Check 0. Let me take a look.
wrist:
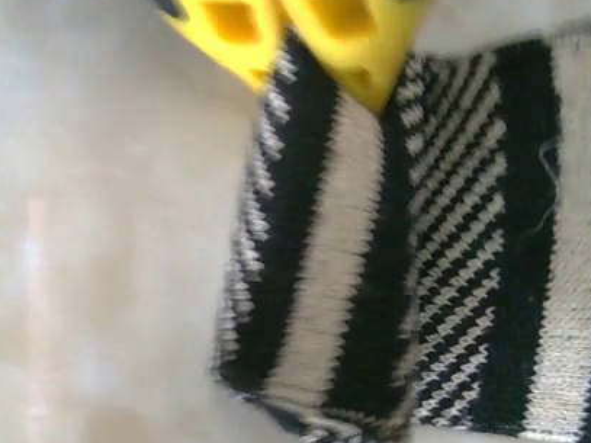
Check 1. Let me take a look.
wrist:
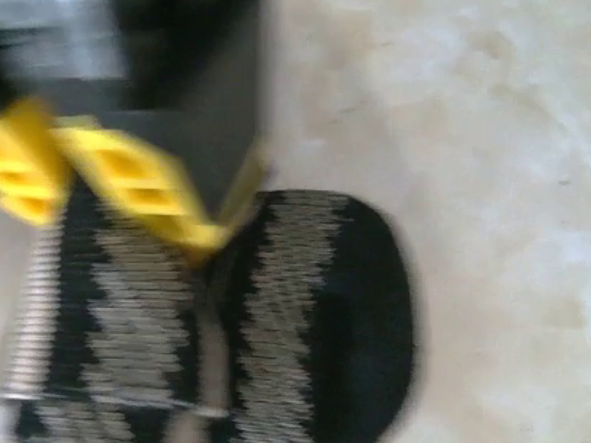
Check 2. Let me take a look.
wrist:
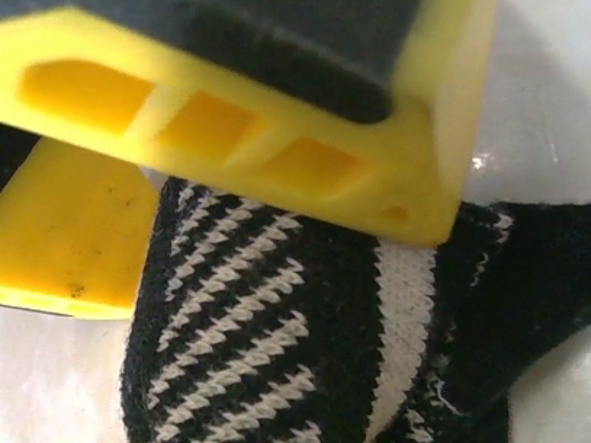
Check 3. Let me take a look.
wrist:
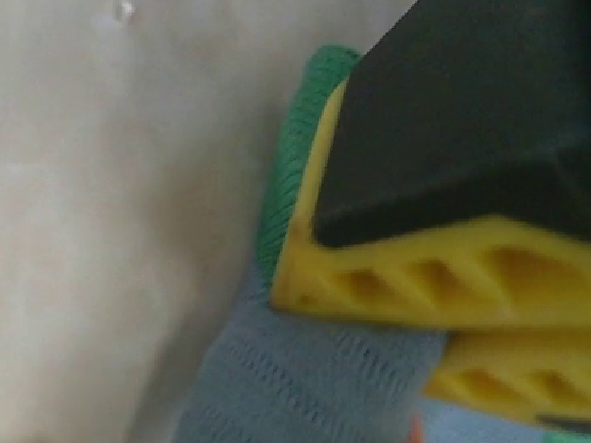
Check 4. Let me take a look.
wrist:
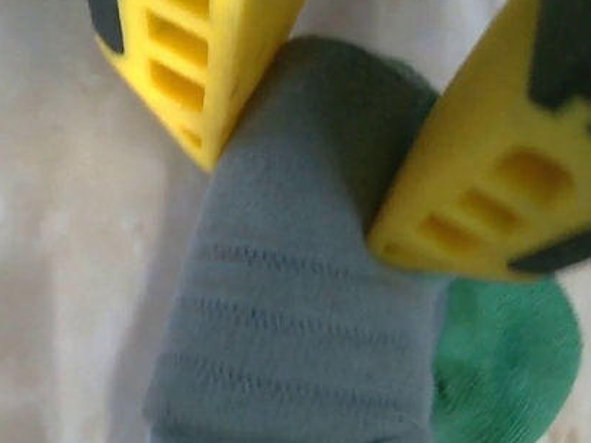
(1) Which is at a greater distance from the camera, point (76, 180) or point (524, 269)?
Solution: point (76, 180)
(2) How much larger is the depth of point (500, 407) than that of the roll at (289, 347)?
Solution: 5.5 centimetres
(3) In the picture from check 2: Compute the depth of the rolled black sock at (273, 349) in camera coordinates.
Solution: 6.6 centimetres
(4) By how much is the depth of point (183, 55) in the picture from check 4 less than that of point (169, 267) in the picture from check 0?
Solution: 3.9 centimetres
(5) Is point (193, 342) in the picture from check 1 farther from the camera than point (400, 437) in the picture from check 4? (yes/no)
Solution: yes
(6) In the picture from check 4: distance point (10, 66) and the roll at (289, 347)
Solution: 7.9 centimetres
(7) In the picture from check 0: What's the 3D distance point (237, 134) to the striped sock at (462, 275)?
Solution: 6.0 centimetres
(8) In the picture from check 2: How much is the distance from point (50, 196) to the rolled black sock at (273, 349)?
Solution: 8.7 centimetres
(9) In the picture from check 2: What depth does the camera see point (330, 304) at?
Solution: 6.8 centimetres
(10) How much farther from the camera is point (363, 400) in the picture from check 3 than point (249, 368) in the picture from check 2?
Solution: 2.3 centimetres
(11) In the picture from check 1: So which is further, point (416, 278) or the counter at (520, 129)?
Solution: the counter at (520, 129)
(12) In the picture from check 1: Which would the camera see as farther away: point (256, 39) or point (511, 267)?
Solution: point (511, 267)
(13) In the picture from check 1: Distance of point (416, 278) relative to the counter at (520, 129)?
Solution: 7.4 centimetres
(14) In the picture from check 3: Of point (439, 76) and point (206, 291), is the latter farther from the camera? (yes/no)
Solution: yes
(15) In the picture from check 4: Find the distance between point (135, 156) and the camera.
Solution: 12.4 centimetres
